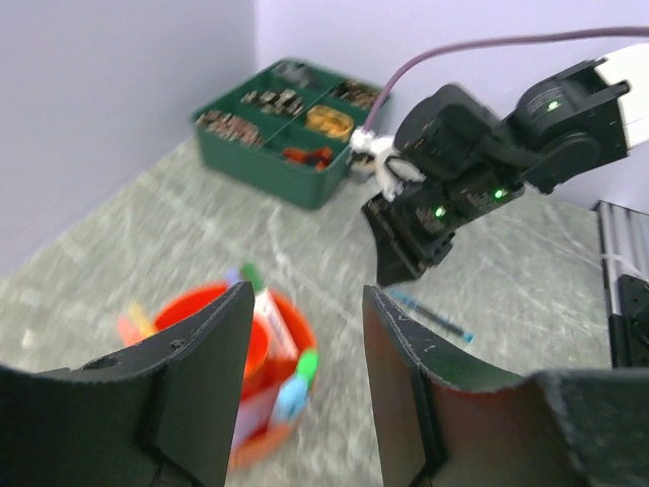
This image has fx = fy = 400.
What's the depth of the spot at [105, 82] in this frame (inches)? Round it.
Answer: 20
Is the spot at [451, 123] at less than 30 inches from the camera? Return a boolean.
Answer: true
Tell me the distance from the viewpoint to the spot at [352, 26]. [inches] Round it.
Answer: 27
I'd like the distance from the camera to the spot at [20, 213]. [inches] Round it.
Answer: 18
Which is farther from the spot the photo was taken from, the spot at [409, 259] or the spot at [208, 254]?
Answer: spot at [208, 254]
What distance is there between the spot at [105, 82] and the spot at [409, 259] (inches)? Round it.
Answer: 17
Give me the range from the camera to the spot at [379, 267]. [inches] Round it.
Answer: 19
